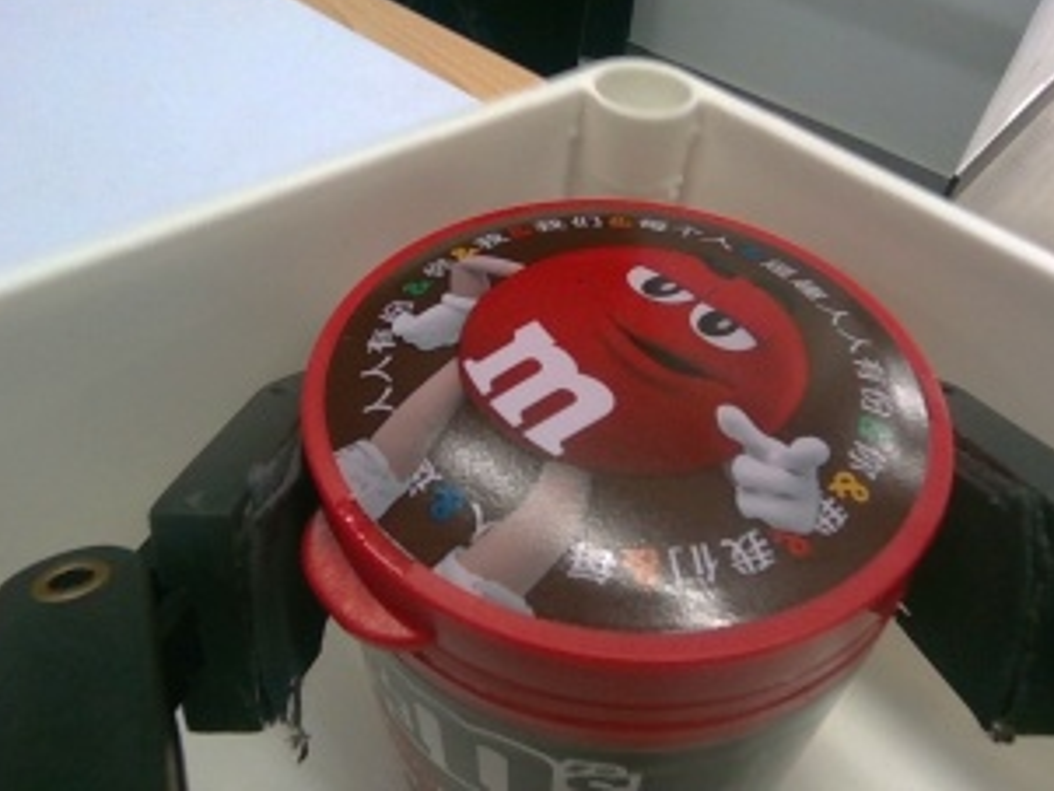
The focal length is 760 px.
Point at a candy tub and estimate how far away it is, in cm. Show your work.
Pixel: (625, 460)
Endpoints: (323, 495), (947, 495)
Size in pixels = 947 - 323 = 624 px
Real size ≈ 4.8 cm
Depth = focal length × real size / size in pixels = 760 × 4.8 / 624 = 5.8 cm
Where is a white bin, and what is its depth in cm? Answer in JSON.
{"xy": [19, 407], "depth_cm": 8.5}
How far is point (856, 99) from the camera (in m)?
1.42
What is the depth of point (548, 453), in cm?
5.8
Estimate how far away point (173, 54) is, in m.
0.30
